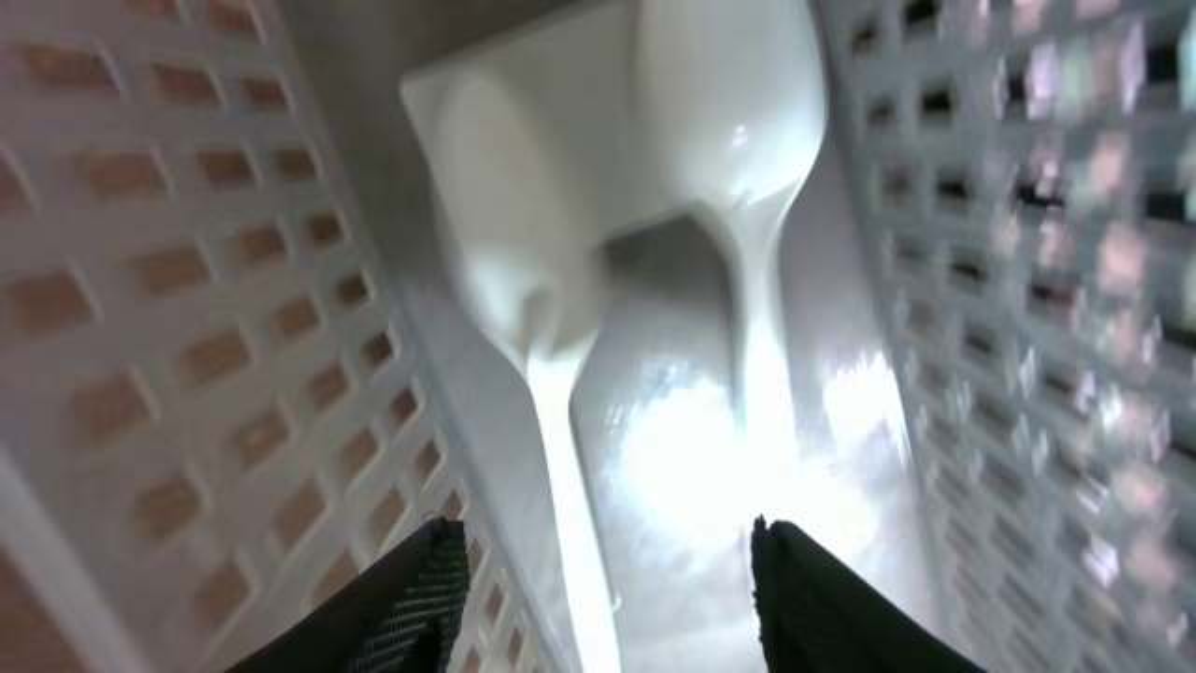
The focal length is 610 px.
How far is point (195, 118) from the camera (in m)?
0.095
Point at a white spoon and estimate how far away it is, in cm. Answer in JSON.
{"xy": [529, 273], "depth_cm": 13.7}
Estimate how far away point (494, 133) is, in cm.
12.9
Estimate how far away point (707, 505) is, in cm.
15.3
